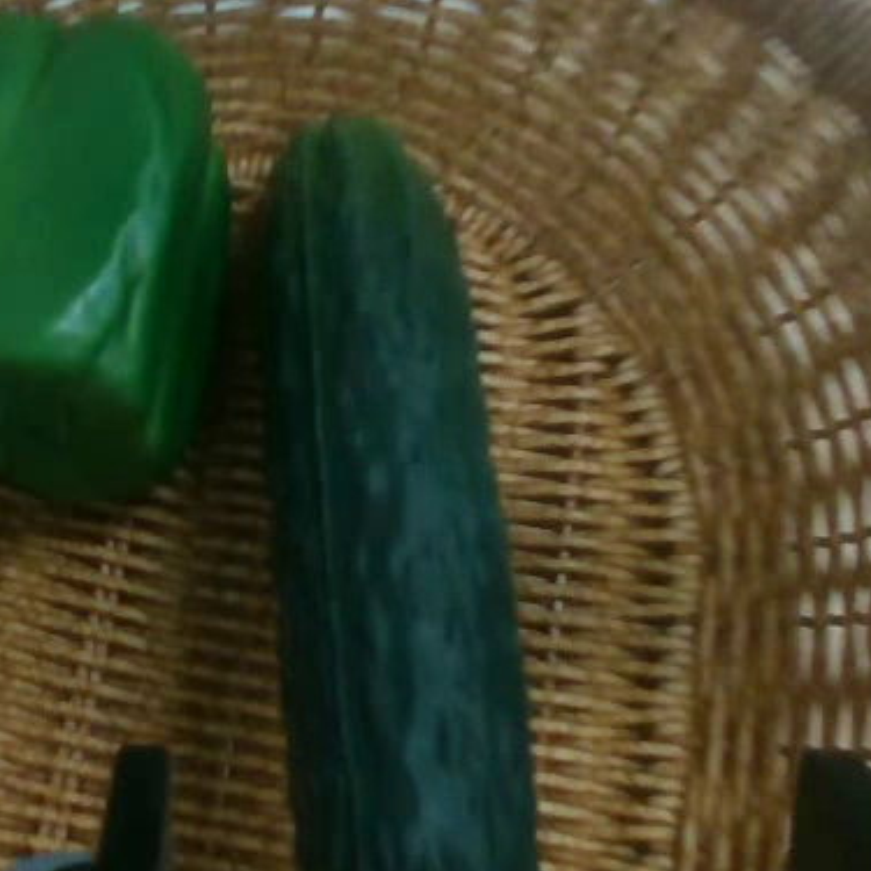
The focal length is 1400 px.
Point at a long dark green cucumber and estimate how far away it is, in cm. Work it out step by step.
Position in the image: (393, 563)
Endpoints: (276, 576), (509, 554)
Span in pixels = sqrt((509 - 276)^2 + (576 - 554)^2) = 234 px
Real span ≈ 3.7 cm
Distance from the camera = focal length * real span / span in pixels = 1400 * 3.7 / 234 = 22.1 cm
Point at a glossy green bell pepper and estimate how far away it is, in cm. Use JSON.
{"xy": [17, 245], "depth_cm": 22.6}
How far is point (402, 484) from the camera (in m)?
0.22
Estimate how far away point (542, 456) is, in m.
0.28
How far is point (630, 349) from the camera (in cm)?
28.0
